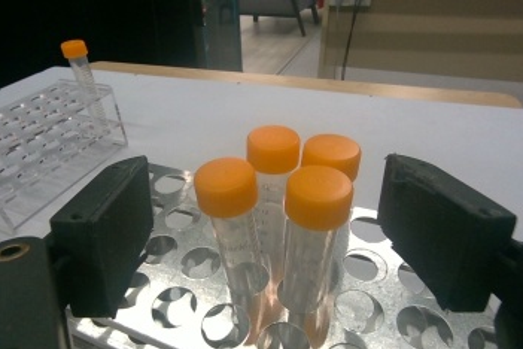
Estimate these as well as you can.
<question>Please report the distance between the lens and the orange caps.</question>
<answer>12.0 centimeters or so.</answer>
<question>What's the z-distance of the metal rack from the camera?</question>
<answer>The metal rack sits about 13.0 centimeters away.</answer>
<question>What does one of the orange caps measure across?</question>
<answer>2.0 centimeters or so.</answer>
